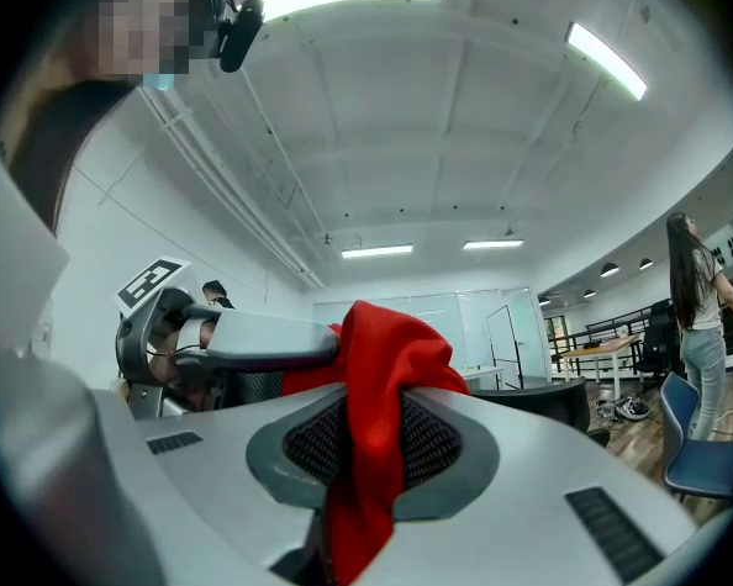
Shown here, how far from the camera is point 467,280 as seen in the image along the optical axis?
157.58 inches

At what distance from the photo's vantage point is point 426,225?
3402 mm

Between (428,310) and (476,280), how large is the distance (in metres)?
1.41

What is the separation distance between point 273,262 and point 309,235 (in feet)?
3.01

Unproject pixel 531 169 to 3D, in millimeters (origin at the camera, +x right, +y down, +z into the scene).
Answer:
(2783, -2083, 2135)

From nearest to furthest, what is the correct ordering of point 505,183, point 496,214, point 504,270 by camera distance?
point 505,183
point 496,214
point 504,270

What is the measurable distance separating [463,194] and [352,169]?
2018mm

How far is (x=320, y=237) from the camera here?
3737mm

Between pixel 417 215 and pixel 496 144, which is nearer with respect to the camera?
pixel 496 144

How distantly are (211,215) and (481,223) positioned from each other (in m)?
4.59

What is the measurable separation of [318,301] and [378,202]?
2.51 meters

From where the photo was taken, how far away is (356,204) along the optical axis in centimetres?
315.8

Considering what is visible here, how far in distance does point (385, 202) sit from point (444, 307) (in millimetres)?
2508

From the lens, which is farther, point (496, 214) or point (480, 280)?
point (480, 280)

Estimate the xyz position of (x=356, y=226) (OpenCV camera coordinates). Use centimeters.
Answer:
(-21.0, -130.5, 351.6)

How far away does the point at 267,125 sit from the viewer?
1714 millimetres

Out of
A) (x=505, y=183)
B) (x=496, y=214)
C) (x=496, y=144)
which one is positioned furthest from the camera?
(x=496, y=214)

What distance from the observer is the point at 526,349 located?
11.462ft

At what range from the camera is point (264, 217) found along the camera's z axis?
2.10m

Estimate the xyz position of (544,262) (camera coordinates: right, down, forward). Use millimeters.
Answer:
(4264, -712, 3373)

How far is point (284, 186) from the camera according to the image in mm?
2688

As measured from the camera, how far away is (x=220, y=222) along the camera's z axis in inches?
80.48

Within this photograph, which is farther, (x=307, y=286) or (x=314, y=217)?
(x=307, y=286)
